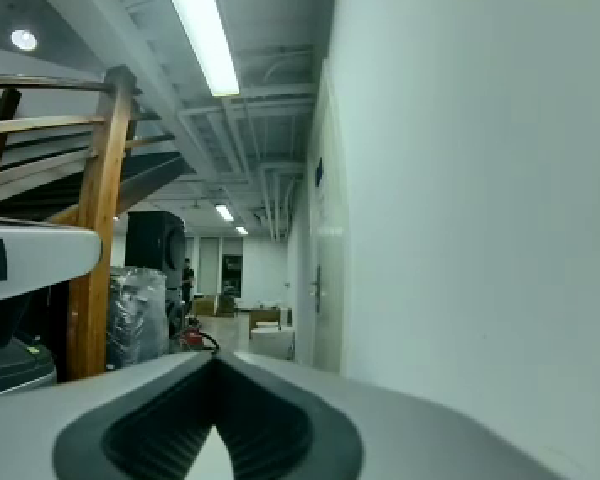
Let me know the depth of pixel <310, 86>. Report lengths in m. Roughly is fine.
Its depth is about 1.44 metres.
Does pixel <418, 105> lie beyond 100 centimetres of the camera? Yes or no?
no
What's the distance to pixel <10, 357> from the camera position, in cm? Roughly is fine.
It's roughly 45 centimetres from the lens.
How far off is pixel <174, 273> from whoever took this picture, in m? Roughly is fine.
2.19 metres.
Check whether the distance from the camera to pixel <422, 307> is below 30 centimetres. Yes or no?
no
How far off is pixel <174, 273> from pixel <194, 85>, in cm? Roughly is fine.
Estimated: 167 centimetres.
